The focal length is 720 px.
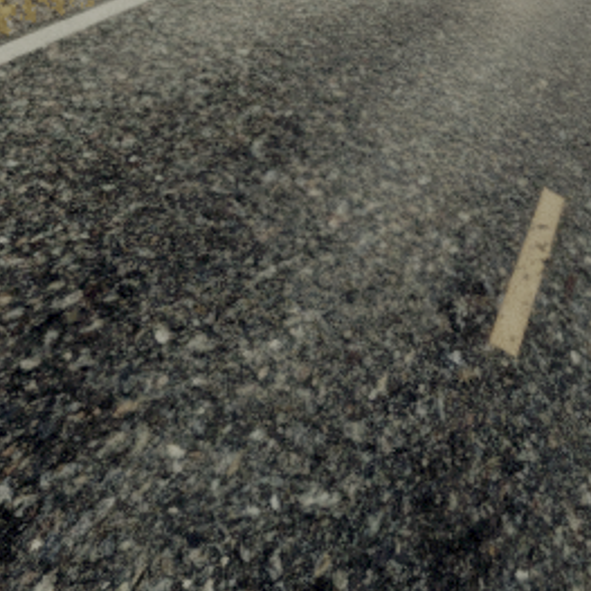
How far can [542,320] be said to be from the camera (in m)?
4.23

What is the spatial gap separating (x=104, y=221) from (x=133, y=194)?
0.88 ft

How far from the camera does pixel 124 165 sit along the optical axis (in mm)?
4260

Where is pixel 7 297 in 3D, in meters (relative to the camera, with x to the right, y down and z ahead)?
(-1.26, -0.03, 3.50)

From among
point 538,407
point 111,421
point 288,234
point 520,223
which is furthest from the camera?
point 520,223

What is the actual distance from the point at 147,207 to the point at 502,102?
11.1 feet

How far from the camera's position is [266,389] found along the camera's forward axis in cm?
348

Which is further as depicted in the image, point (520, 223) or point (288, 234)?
point (520, 223)

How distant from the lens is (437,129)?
5.34 meters

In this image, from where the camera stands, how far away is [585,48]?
7.26 metres

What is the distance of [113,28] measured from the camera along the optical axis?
525 cm

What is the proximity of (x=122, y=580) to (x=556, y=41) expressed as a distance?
6634 millimetres

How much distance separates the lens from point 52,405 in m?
3.21

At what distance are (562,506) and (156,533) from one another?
5.98ft

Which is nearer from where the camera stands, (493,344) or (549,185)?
(493,344)

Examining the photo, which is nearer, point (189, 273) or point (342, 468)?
point (342, 468)

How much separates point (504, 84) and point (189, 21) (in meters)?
2.81

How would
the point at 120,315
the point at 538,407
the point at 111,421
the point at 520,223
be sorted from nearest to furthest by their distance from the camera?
1. the point at 111,421
2. the point at 120,315
3. the point at 538,407
4. the point at 520,223

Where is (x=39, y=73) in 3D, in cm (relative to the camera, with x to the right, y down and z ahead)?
(-162, -145, 468)

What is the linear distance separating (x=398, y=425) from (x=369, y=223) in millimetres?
1377

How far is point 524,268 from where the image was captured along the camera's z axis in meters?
4.50

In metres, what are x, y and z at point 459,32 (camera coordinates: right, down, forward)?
(1.62, -2.60, 6.65)

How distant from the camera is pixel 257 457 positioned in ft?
10.7
